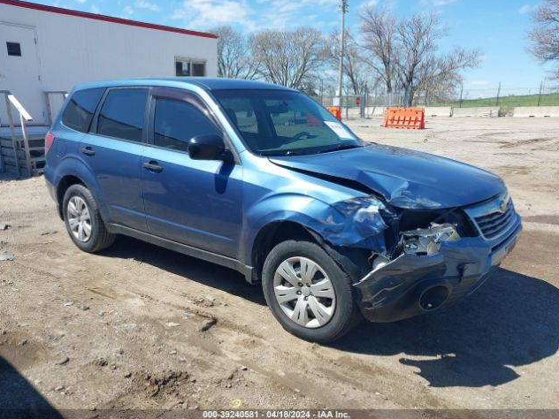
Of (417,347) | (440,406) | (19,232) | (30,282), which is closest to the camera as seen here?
(440,406)

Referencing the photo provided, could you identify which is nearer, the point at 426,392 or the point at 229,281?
the point at 426,392

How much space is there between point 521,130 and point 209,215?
2386cm

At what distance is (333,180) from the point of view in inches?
134

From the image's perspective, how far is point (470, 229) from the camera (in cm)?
332

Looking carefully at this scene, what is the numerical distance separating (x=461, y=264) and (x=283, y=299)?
130 centimetres

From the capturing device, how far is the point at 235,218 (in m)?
3.81

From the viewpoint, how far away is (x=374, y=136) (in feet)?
68.4

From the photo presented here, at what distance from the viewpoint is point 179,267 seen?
5122 millimetres

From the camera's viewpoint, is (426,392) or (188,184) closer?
(426,392)

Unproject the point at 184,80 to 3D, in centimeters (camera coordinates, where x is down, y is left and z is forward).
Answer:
(-121, 89, 447)

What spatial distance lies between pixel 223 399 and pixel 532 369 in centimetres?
211

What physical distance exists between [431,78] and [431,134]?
40741mm

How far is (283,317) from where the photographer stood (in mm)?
3660

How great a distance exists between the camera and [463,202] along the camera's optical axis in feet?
10.9

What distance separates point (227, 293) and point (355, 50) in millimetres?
59456

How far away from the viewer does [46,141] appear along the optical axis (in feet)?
19.1

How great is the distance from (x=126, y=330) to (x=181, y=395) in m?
1.02

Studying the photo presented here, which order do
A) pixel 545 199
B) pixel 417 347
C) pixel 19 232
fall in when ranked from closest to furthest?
pixel 417 347 < pixel 19 232 < pixel 545 199

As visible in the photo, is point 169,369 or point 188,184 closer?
point 169,369

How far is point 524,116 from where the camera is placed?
1723 inches

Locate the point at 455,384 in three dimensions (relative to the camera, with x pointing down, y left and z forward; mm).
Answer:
(1139, -1145, 3082)

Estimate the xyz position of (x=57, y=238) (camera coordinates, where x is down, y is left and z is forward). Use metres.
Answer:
(0.38, 2.91, 6.21)
